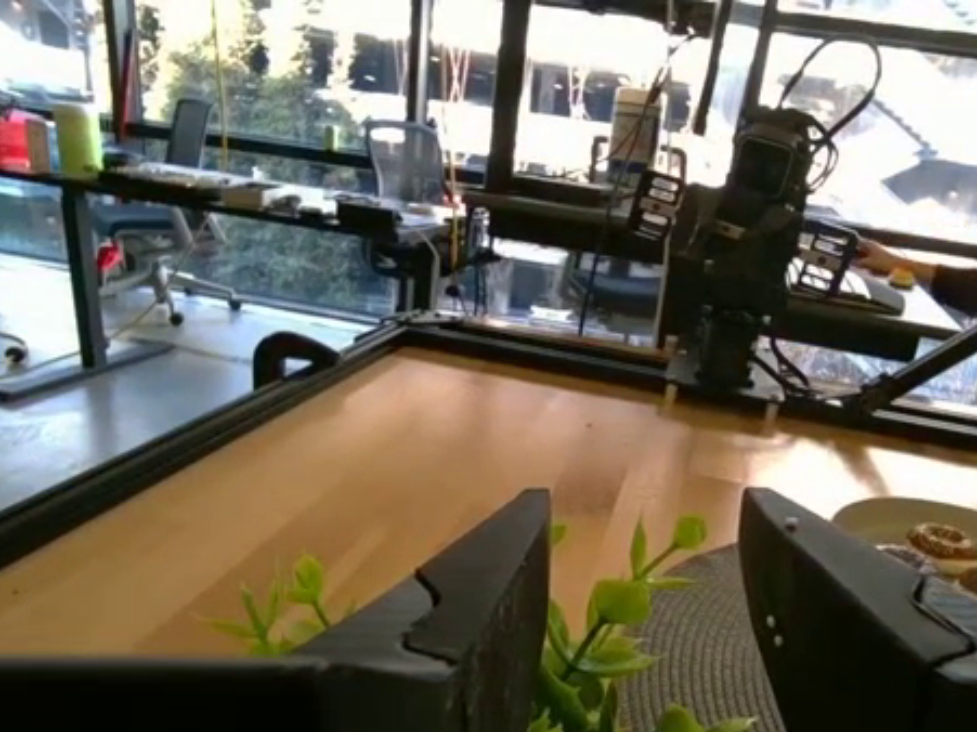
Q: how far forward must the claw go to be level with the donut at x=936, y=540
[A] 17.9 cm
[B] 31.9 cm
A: [B] 31.9 cm
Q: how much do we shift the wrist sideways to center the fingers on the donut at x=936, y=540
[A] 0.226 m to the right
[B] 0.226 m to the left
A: [A] 0.226 m to the right
